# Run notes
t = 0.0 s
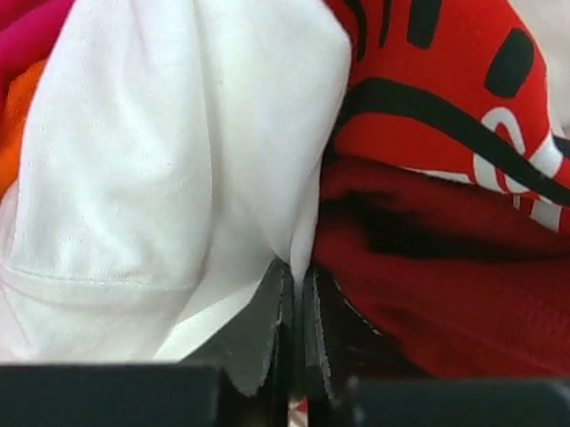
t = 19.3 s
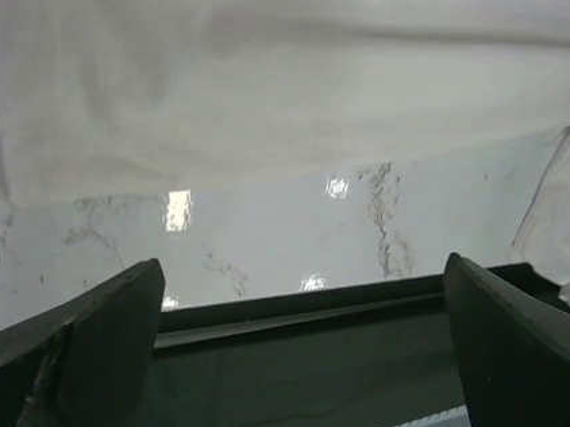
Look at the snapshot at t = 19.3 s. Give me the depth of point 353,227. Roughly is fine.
approx. 320 millimeters
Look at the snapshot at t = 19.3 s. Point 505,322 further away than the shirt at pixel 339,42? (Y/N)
N
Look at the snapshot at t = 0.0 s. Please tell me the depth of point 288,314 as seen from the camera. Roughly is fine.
approx. 105 millimeters
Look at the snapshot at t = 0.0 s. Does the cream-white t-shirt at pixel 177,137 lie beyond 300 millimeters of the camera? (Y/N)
N
